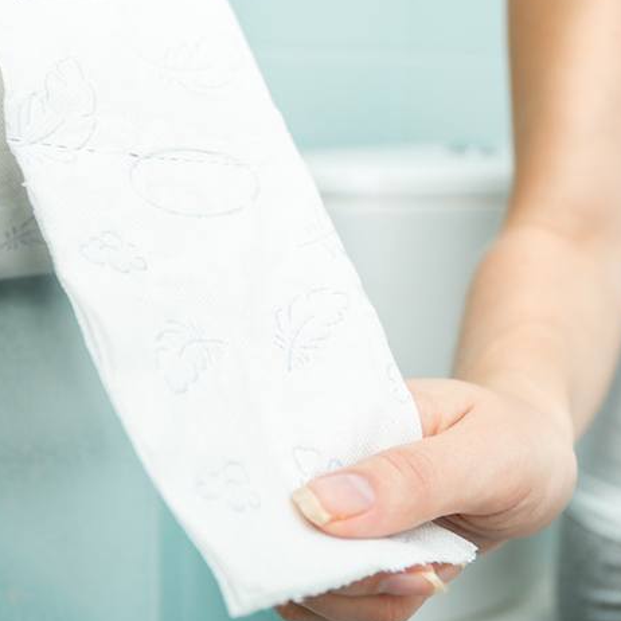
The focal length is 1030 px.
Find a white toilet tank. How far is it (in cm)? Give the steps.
Position in the image: (426, 291)
Endpoints: (398, 149), (483, 609)
Apparent span = √((483 − 398)² + (609 − 149)²) = 468 px
Physical span ≈ 35.8 cm
Distance from the camera = focal length × physical span / apparent span = 1030 × 35.8 / 468 = 78.8 cm
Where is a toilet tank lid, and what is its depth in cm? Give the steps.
Position in the image: (410, 171)
Endpoints: (311, 171), (510, 171)
Apparent span = 510 − 311 = 199 px
Physical span ≈ 15.1 cm
Distance from the camera = focal length × physical span / apparent span = 1030 × 15.1 / 199 = 78.2 cm
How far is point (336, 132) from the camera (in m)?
0.935
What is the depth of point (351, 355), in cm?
40.0
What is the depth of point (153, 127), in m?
0.423
